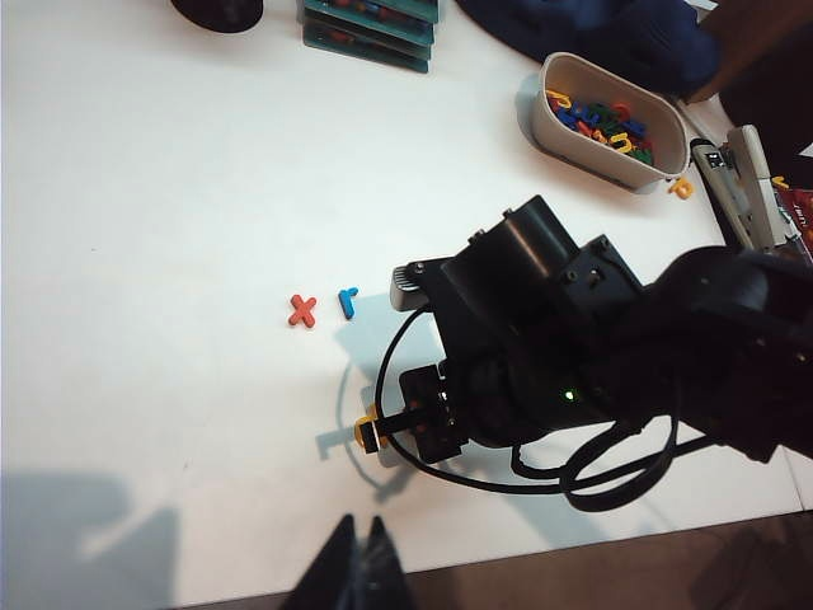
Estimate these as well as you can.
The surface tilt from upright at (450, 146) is 90 degrees.
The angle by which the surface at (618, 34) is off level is 73 degrees.
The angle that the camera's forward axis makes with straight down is 31 degrees.
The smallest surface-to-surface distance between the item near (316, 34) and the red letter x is 0.267 m.
